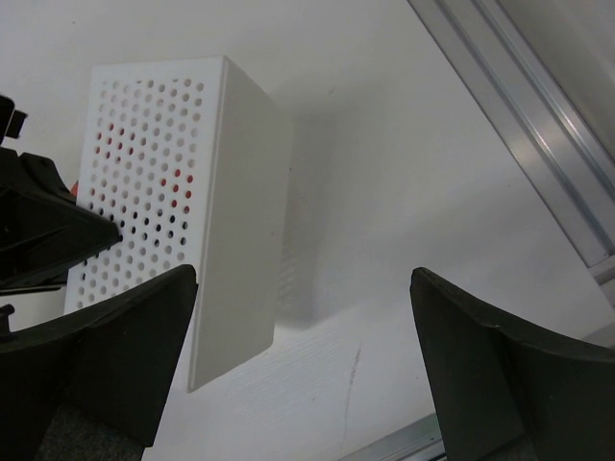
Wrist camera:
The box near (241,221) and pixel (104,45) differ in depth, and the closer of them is the box near (241,221).
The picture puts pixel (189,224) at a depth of 217 mm.
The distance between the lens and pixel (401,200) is 363 mm.
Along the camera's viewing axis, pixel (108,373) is 88 mm out.
